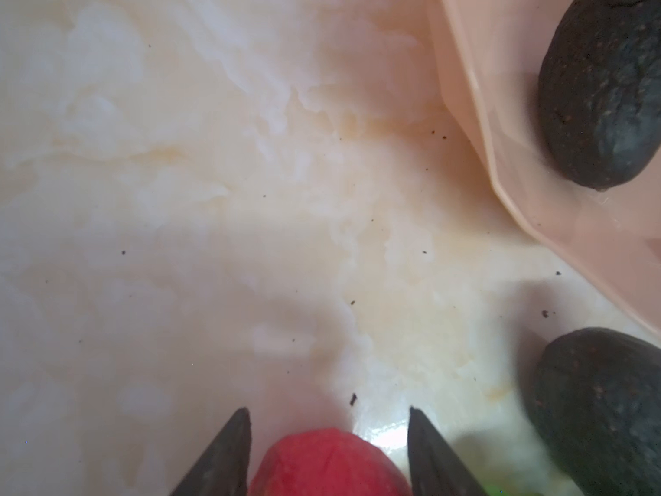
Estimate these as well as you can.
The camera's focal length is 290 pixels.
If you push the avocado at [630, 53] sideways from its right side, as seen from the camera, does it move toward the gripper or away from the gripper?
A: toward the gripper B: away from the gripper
A
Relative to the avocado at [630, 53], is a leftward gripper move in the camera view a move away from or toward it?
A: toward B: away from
B
